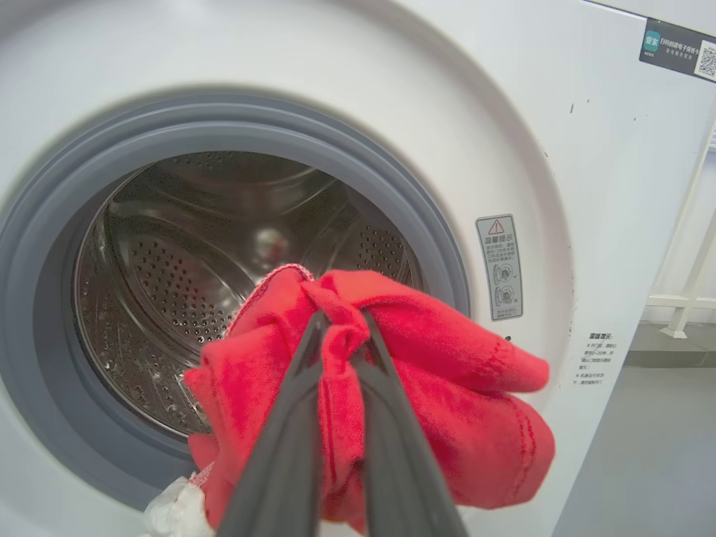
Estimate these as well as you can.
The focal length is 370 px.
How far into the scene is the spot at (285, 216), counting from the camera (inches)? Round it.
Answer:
19 in
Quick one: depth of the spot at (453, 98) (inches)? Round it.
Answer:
8 in
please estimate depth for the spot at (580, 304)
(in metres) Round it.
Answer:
0.26 m
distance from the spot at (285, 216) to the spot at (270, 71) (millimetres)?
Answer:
311 mm
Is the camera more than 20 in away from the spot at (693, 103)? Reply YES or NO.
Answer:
NO
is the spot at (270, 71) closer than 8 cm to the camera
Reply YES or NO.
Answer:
NO
